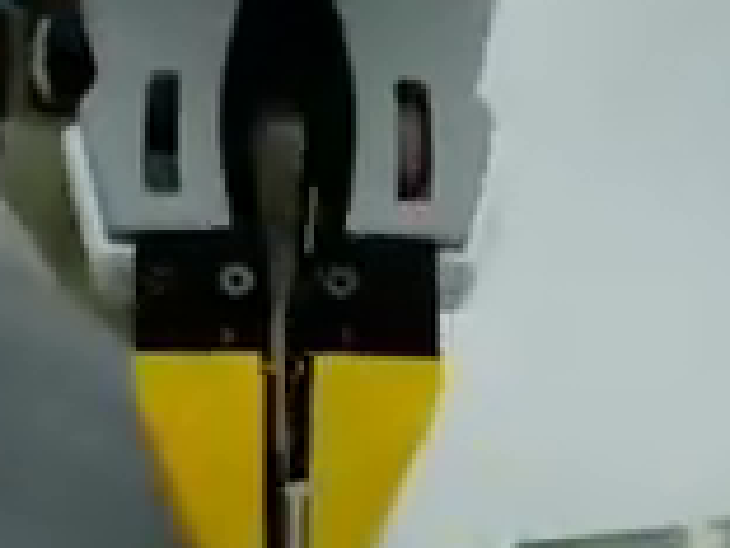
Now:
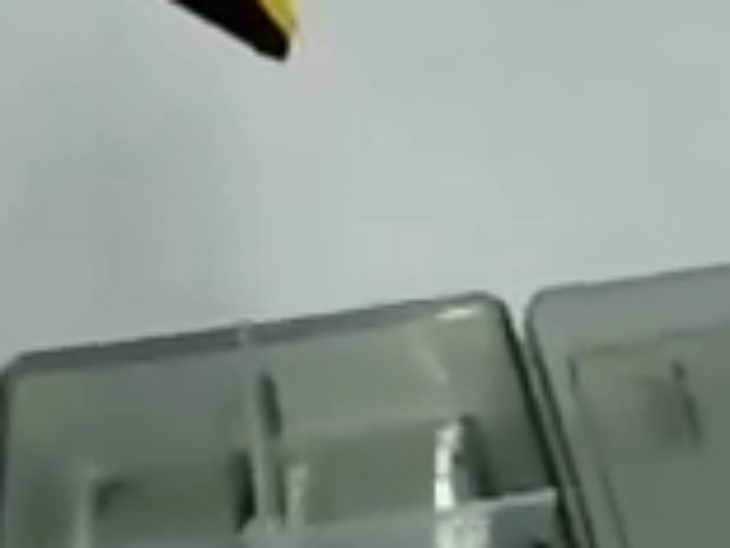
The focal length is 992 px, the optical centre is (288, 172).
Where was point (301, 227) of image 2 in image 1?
[675, 405]
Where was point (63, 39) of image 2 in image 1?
hidden
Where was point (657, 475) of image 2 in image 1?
out of view
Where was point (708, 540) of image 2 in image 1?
out of view
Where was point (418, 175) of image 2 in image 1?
out of view
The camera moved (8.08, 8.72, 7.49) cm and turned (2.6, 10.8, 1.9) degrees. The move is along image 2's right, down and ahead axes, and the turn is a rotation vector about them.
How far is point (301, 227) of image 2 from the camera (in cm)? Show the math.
In image 1: (675, 405)
Lens distortion: too large to triangulate
Estimated depth ~ 30.1 cm
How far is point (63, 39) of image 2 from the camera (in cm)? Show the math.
In image 1: hidden, so can't triangulate
Estimated depth ~ 38.4 cm
